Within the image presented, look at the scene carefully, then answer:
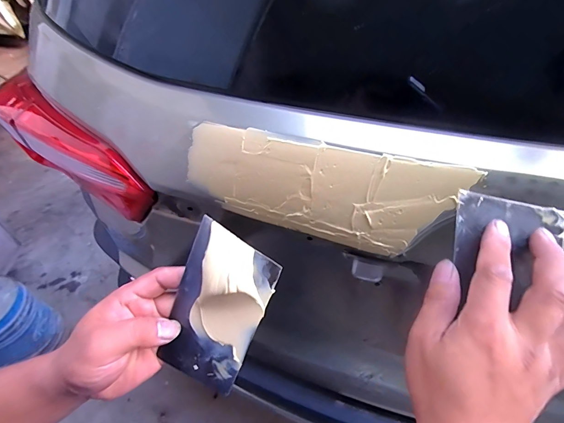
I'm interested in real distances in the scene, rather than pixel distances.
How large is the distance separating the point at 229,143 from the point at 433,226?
209 mm

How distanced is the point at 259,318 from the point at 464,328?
0.482 feet

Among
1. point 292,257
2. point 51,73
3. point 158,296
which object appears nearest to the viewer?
point 158,296

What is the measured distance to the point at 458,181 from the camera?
257 millimetres

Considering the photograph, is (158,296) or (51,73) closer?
(158,296)

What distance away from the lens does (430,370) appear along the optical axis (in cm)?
20.4

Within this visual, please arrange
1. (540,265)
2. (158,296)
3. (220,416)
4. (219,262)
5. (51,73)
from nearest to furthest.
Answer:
(540,265), (219,262), (158,296), (51,73), (220,416)

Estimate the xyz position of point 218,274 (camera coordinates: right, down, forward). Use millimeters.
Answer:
(-49, 48, 254)

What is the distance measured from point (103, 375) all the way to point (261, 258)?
0.477ft

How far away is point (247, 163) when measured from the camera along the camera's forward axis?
32.5 centimetres

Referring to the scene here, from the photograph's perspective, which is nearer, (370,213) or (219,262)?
(219,262)

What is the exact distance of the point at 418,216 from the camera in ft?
0.921

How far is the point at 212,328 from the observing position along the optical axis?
0.274 meters

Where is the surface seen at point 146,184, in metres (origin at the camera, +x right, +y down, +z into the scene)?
(-0.161, -0.032, 0.401)

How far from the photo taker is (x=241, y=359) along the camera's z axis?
0.892 feet

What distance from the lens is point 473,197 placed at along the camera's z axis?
23.4cm

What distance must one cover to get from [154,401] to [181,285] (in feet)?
4.288

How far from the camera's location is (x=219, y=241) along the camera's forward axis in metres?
0.260

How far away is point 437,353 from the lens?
20.2 cm

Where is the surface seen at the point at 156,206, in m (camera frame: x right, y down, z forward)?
(-0.165, -0.007, 0.443)

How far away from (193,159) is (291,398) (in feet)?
1.805

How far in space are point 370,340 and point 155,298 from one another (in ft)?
1.059

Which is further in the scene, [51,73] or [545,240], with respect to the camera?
[51,73]
